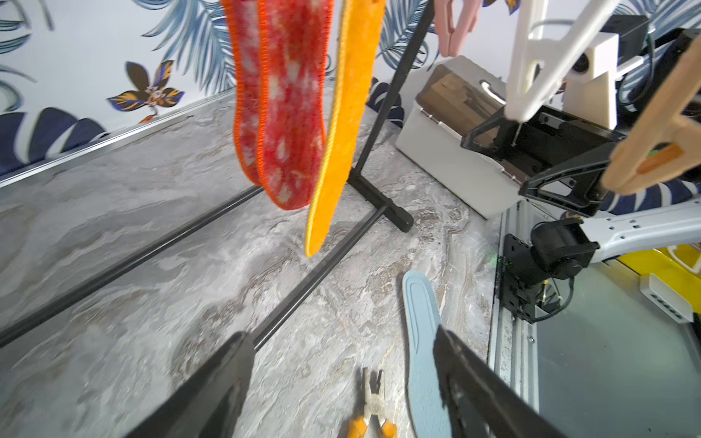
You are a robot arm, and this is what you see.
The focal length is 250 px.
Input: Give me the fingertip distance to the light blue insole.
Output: 34.2 centimeters
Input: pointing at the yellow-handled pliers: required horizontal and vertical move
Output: Right 3.6 centimeters; down 26.0 centimeters
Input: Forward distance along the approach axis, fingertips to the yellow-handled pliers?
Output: 11.4 centimeters
